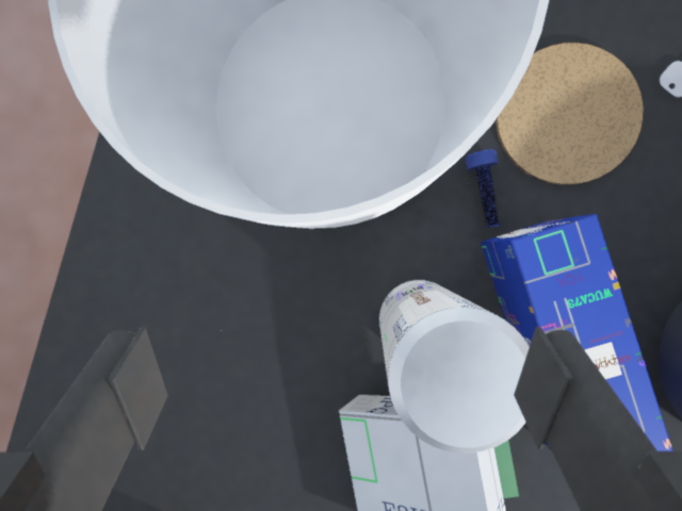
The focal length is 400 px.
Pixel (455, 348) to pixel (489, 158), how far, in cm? approx. 15.4 cm
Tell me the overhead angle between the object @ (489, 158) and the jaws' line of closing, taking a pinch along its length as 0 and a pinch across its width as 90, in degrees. approx. 80°
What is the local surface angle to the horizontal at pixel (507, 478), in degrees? approx. 0°
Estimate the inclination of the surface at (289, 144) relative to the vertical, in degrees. approx. 90°
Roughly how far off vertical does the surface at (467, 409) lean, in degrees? approx. 90°
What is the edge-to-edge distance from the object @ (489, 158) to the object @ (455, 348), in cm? approx. 4.8 cm
